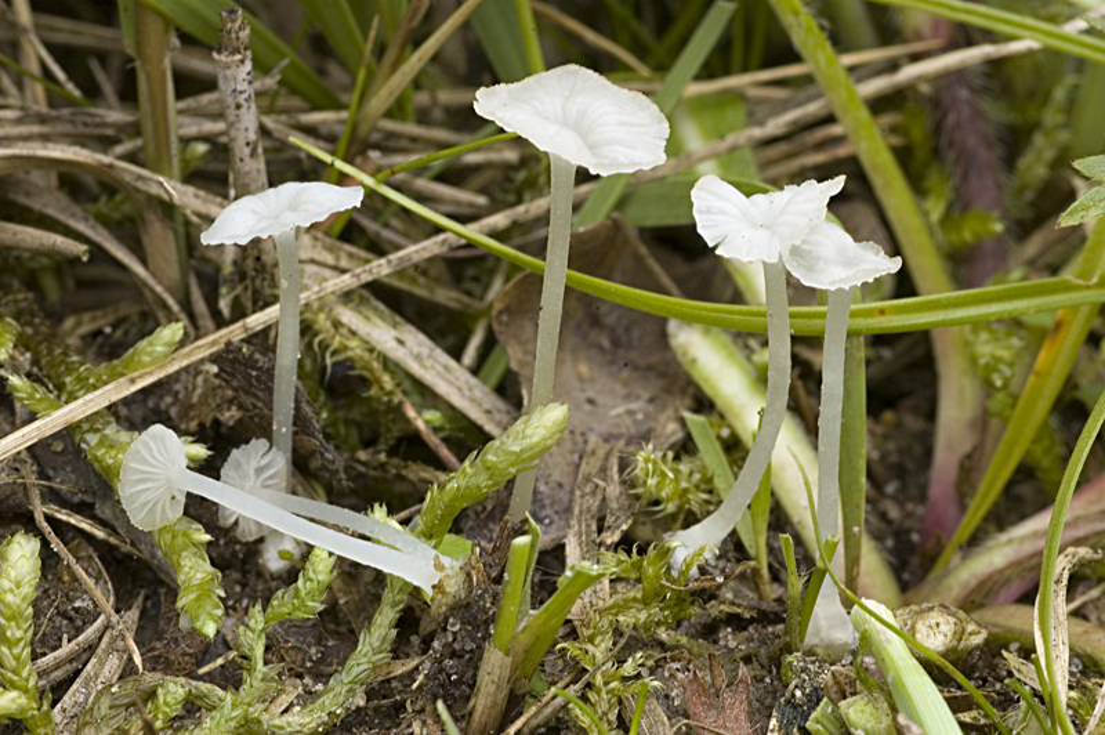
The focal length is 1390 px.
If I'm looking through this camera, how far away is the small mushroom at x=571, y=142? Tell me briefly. Roughly 7.6 cm.
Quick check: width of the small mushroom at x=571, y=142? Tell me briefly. 1.1 cm wide.
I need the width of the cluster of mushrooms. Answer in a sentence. My estimate is 4.7 cm.
